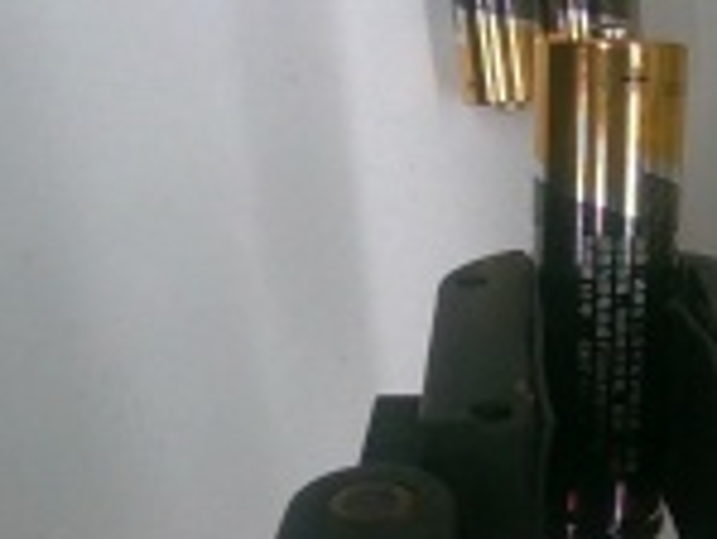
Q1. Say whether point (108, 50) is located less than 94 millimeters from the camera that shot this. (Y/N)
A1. N

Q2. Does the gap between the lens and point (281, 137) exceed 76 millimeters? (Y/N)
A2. Y

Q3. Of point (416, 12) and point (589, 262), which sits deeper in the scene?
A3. Point (416, 12)

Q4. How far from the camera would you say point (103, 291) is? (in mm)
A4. 185 millimeters

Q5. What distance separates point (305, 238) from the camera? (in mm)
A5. 181 millimeters

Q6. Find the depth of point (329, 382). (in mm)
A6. 186 millimeters

